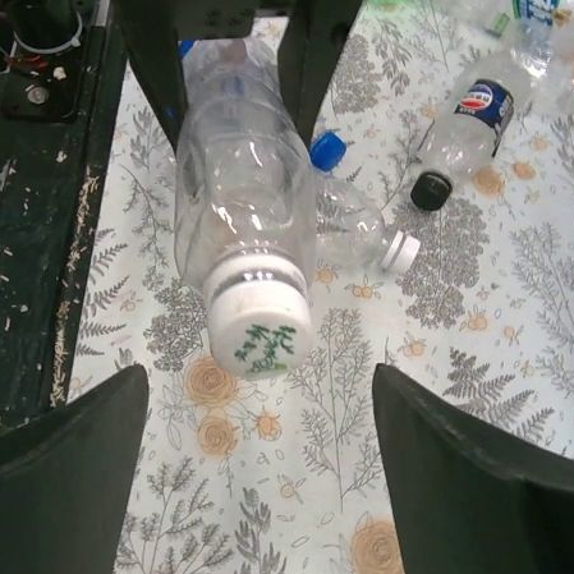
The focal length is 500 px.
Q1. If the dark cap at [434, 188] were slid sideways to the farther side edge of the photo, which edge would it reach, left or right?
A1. Left

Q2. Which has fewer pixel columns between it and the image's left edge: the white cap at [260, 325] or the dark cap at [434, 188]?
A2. The white cap

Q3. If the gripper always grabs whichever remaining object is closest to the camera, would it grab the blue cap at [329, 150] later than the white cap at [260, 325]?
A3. Yes

